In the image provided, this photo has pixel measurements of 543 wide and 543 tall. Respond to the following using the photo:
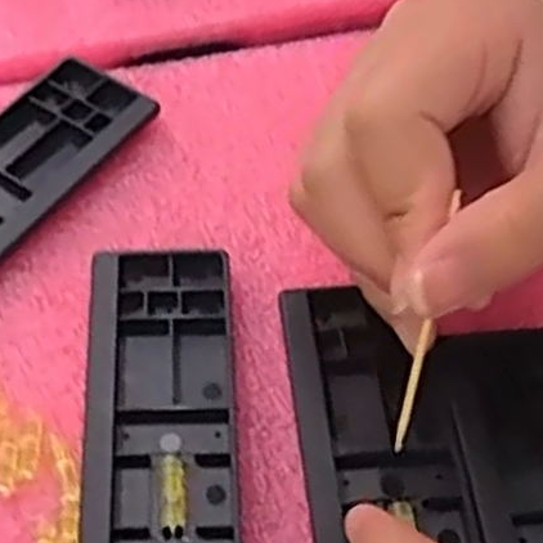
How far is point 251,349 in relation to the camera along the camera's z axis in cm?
28.6

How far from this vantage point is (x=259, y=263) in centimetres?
30.6

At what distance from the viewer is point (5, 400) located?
26.5 cm

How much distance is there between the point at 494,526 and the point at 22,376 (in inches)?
5.45

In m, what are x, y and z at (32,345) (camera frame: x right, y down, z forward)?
(-0.072, 0.022, 0.282)

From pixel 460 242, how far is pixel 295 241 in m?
0.102

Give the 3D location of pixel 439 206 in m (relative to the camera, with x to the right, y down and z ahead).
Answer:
(0.037, -0.014, 0.221)

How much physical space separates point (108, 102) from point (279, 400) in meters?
0.128

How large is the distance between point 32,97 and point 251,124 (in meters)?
0.077

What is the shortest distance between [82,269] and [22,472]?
73mm

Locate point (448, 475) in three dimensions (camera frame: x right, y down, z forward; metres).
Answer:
(0.048, 0.055, 0.261)

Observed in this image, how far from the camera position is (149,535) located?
0.806ft

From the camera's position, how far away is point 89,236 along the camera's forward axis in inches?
12.18

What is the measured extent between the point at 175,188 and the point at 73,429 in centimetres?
9.5

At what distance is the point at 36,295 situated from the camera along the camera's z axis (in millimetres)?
293

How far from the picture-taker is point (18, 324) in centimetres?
28.6

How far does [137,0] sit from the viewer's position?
37.7 centimetres

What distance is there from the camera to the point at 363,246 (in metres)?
0.237

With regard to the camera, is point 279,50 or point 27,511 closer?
point 27,511
